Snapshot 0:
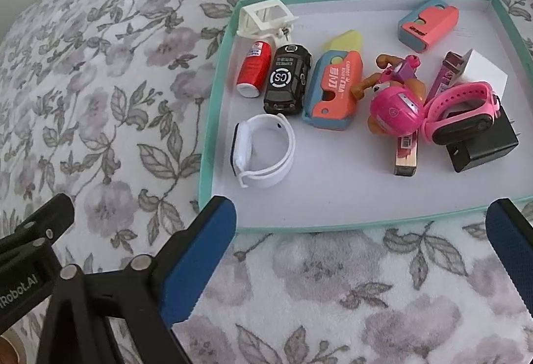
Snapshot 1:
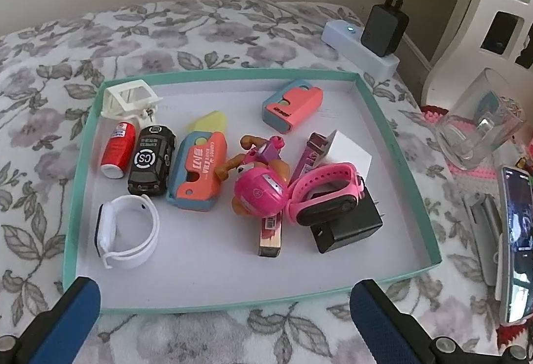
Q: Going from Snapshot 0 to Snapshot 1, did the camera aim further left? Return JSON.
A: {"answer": "no"}
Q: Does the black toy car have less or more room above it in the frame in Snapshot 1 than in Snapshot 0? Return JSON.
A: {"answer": "more"}
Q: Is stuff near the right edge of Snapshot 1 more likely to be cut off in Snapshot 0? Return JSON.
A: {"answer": "yes"}
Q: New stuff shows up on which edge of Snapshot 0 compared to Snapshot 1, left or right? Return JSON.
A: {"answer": "left"}
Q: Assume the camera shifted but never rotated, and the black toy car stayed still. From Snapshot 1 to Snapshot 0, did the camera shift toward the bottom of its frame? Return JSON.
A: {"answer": "yes"}
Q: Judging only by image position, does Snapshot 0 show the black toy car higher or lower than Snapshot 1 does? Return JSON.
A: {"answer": "higher"}
